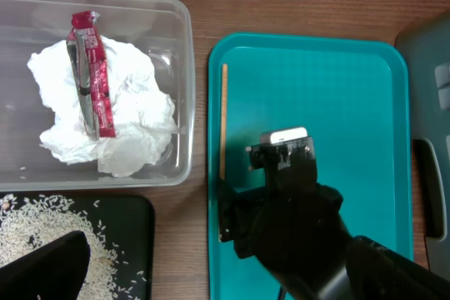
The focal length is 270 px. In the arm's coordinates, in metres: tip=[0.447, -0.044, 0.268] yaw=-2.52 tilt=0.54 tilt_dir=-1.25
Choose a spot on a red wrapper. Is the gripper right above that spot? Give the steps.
Red wrapper: at (83, 19)
Where the gripper would land: (182, 186)
Gap right in the image: about -0.099 m
Gap up in the image: about 0.164 m
Image right, in the arm's axes = (cos(yaw), sin(yaw)) = (cos(-2.52), sin(-2.52)) = (-0.813, -0.582)
Image up, in the arm's axes = (-sin(yaw), cos(yaw)) = (0.582, -0.813)
Move = gap right * image right + gap up * image up = -0.099 * (-0.813, -0.582) + 0.164 * (0.582, -0.813) = (0.176, -0.076) m
Target = tip + move = (0.447, -0.044) + (0.176, -0.076) = (0.623, -0.120) m
Distance to move = sqrt(0.176^2 + (-0.076)^2) = 0.192 m
Lined up (within 0.02 m)? 0.192 >= 0.02, so no
